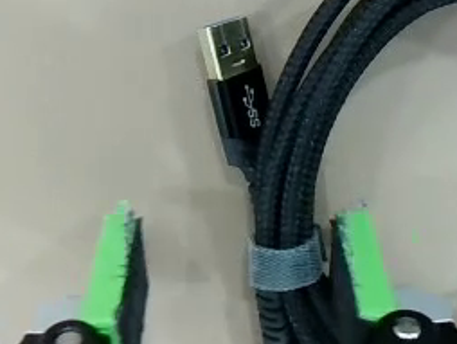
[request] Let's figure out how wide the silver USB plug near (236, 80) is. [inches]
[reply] ~0.5in
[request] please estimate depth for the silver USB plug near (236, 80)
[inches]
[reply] ~5.8in
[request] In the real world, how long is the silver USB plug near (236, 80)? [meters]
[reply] ~0.033m
